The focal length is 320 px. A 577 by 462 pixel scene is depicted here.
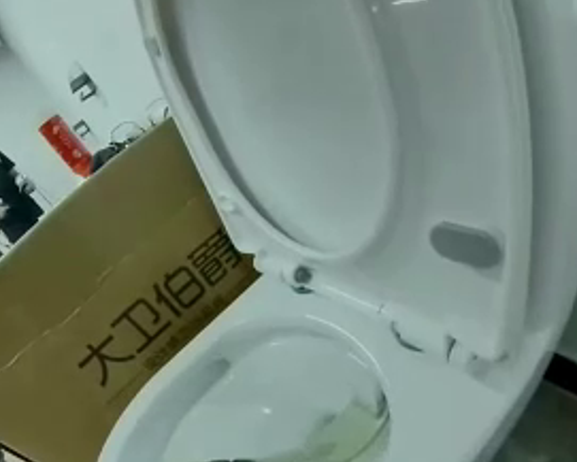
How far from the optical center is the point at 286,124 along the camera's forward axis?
0.825 feet

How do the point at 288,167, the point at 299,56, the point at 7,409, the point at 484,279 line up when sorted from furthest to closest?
the point at 7,409 → the point at 288,167 → the point at 299,56 → the point at 484,279

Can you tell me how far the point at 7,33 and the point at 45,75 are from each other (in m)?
0.619

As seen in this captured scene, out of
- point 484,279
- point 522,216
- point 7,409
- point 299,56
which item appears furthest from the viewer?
point 7,409

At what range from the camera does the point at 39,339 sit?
379mm

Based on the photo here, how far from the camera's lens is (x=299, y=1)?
164 millimetres

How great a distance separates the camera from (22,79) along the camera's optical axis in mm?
2542

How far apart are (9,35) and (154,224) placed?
3.034 meters

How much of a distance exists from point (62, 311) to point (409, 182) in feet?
1.587

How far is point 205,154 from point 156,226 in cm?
17.5

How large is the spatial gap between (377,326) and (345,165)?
170 millimetres

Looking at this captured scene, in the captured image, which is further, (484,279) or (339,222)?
(339,222)

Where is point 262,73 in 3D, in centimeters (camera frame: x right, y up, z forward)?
(-1.7, 11.8, 23.5)

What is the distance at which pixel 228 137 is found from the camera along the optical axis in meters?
0.339

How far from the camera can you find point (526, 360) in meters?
0.207

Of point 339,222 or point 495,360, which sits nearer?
point 495,360

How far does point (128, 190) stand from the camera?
1.450 feet

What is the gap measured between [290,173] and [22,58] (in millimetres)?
3534

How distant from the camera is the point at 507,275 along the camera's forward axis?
14.4cm

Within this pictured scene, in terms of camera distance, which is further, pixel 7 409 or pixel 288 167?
pixel 7 409

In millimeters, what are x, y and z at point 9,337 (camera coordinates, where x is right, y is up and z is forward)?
(-412, -143, 351)

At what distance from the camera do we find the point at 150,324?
1.582 ft

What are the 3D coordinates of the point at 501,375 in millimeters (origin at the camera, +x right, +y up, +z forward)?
(163, -100, 206)
